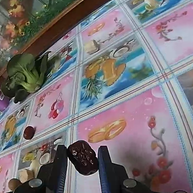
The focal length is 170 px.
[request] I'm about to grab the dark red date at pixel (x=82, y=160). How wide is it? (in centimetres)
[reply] roughly 1.8 cm
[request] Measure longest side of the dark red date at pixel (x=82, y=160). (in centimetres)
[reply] roughly 2.6 cm
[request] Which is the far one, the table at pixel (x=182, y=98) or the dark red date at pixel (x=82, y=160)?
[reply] the table
